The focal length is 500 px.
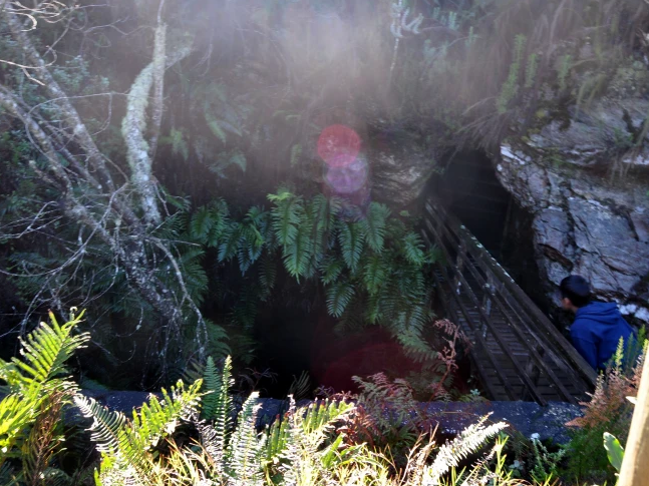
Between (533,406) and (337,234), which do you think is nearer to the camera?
(533,406)

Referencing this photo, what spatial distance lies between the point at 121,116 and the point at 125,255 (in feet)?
5.93

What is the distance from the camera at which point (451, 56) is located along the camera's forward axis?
236 inches

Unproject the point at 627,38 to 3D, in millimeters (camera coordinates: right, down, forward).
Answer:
(3452, -2331, 5478)

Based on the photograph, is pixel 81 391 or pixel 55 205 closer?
pixel 81 391

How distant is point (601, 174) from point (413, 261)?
2379mm

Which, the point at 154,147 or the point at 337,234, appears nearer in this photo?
the point at 154,147

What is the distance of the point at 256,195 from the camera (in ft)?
20.1

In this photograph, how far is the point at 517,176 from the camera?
5768 millimetres

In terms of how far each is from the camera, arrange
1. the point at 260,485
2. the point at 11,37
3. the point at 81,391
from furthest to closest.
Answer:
the point at 11,37, the point at 81,391, the point at 260,485

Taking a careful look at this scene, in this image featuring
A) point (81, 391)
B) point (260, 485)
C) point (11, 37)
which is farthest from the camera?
point (11, 37)

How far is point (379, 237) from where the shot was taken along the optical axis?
563cm

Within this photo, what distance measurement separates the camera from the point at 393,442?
2874mm

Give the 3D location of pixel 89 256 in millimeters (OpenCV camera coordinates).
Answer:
(-2072, 115, 4513)

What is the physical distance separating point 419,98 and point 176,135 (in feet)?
9.82

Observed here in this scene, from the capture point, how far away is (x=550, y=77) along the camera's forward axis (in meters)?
5.75

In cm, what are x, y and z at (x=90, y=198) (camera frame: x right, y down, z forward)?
(-192, -36, 419)

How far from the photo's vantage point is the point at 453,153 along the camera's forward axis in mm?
6427

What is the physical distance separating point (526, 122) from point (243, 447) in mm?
4997

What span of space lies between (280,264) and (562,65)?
4.01 m

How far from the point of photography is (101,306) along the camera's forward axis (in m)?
4.61

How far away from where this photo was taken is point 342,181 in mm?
6142

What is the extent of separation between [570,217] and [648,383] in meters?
4.71
